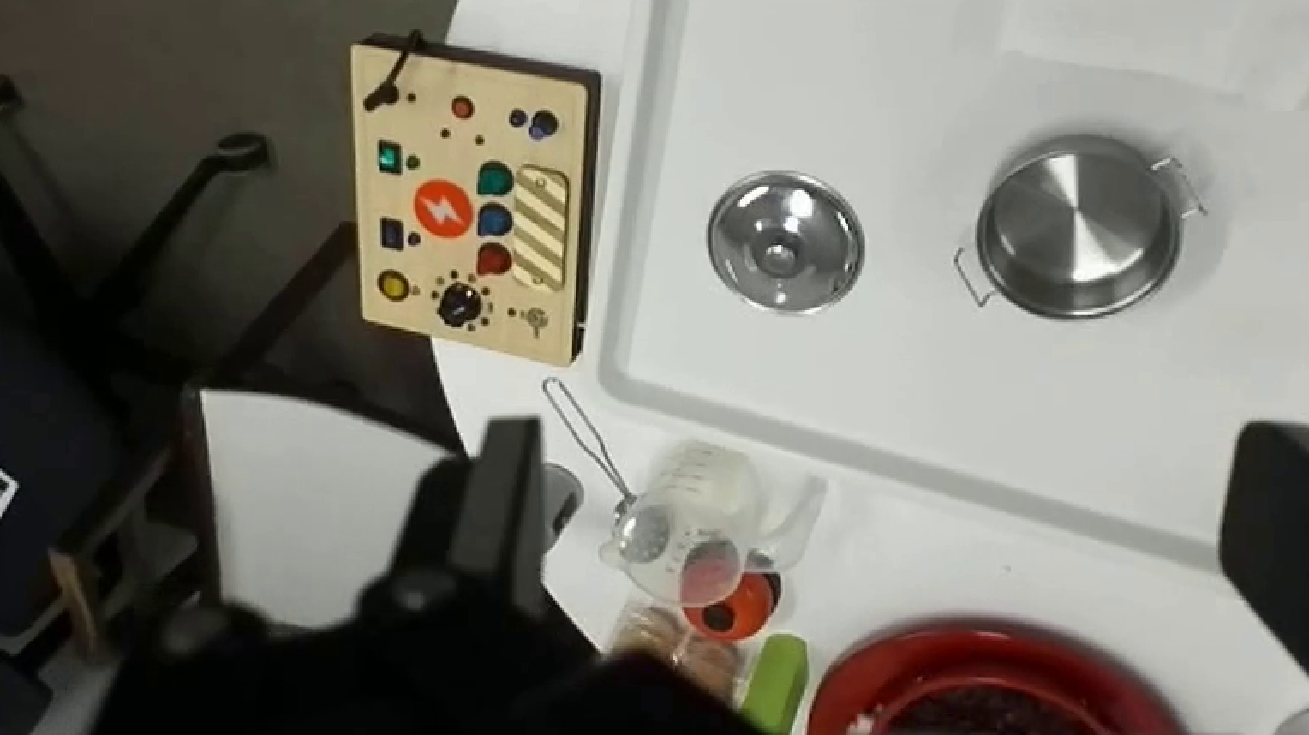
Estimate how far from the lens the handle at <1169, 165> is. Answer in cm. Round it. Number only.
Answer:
66
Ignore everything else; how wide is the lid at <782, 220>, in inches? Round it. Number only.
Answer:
4
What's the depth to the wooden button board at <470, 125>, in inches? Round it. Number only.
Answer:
30
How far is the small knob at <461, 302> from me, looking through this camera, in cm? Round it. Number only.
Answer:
82
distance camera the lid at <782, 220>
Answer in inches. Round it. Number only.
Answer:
29
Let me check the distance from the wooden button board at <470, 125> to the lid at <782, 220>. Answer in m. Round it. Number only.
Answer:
0.20
